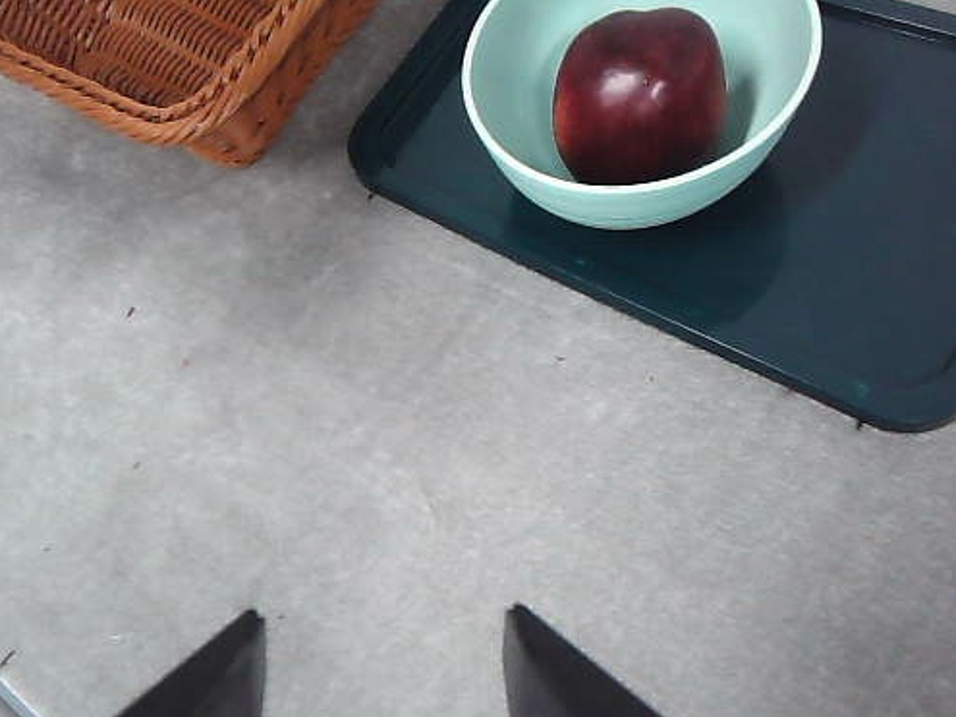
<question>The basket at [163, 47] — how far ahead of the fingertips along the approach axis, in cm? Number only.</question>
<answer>38.3</answer>
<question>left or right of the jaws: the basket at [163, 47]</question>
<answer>left</answer>
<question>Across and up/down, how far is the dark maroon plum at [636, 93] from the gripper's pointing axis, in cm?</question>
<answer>right by 8.6, then up by 7.1</answer>
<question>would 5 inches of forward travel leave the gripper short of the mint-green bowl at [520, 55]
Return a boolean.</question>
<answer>true</answer>
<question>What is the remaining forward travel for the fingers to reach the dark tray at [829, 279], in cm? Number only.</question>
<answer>20.5</answer>
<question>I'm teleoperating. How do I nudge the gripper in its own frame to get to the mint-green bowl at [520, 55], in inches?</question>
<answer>right by 2.1, then up by 3.3, then forward by 10.5</answer>
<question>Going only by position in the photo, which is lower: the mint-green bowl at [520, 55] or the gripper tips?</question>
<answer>the gripper tips</answer>
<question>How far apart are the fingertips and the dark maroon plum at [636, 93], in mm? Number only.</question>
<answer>240</answer>
